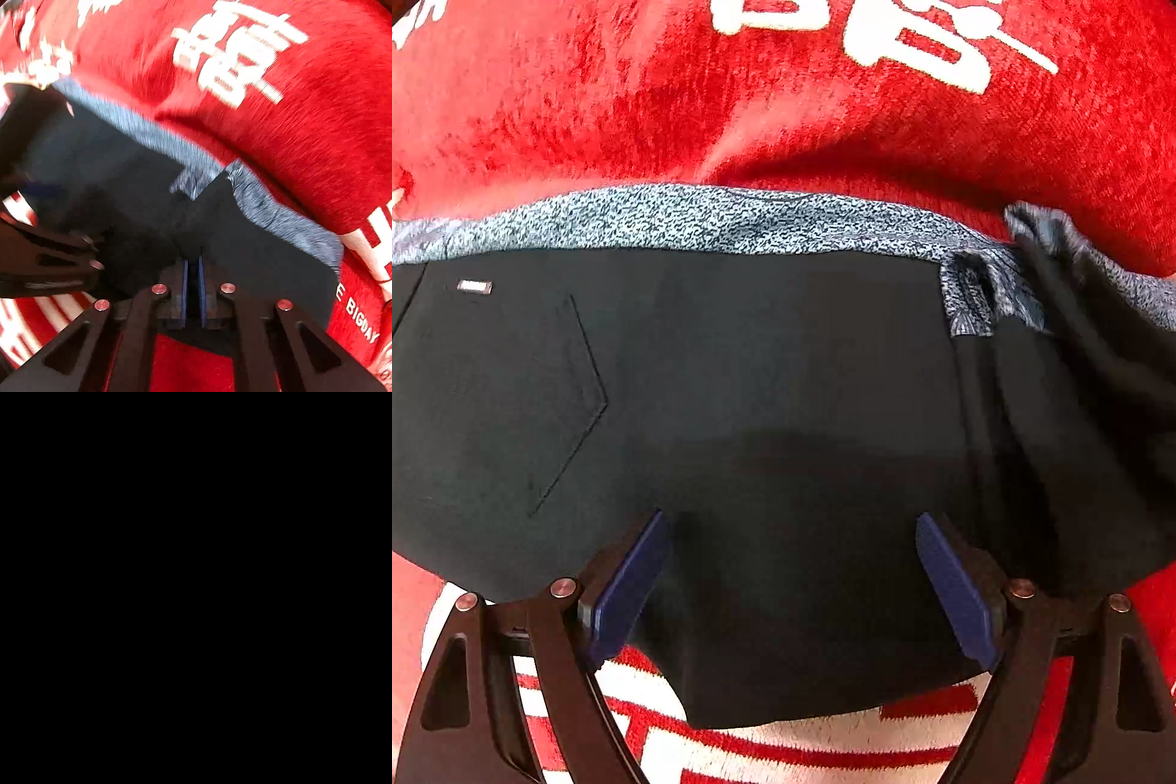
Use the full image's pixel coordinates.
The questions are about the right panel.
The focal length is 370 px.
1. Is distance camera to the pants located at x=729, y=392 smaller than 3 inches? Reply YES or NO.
NO
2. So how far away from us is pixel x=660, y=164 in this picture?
about 17.7 centimeters
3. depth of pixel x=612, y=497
about 11.9 centimeters
